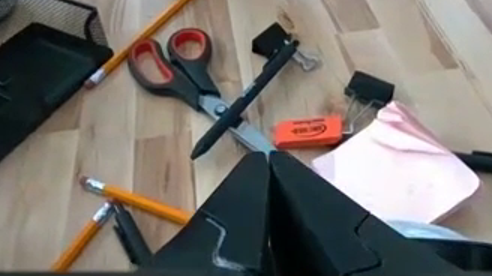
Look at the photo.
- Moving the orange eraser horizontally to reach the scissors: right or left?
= left
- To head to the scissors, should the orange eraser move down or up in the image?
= up
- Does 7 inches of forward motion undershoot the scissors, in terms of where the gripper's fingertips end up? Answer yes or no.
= Yes
